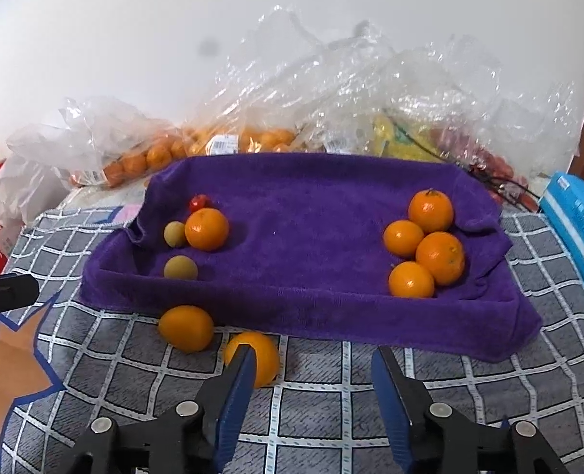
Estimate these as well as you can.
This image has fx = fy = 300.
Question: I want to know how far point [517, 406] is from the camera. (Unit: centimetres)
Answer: roughly 12.7 centimetres

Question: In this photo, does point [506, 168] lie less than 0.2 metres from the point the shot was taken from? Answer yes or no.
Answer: no

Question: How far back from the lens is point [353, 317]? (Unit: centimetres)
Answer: roughly 17.9 centimetres

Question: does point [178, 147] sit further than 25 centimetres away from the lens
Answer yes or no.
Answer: yes

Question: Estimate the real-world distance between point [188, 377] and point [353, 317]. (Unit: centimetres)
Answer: roughly 11.8 centimetres

